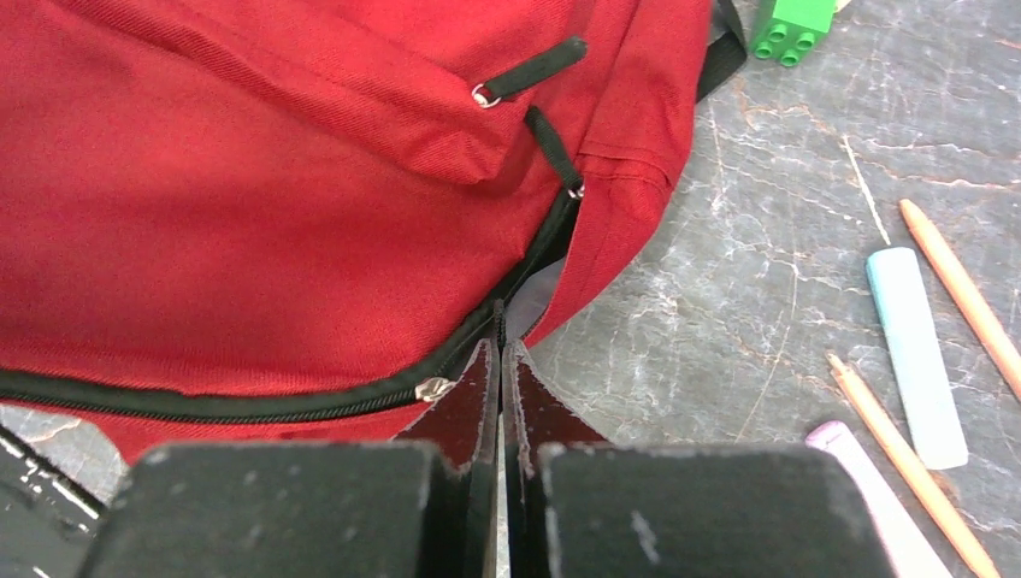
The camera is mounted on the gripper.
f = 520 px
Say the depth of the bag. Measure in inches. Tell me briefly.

Somewhere near 8.9 inches.

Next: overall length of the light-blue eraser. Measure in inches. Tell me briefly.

Best guess, 4.7 inches.

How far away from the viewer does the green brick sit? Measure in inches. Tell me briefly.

Around 11.2 inches.

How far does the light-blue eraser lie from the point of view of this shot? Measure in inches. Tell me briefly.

Roughly 11.1 inches.

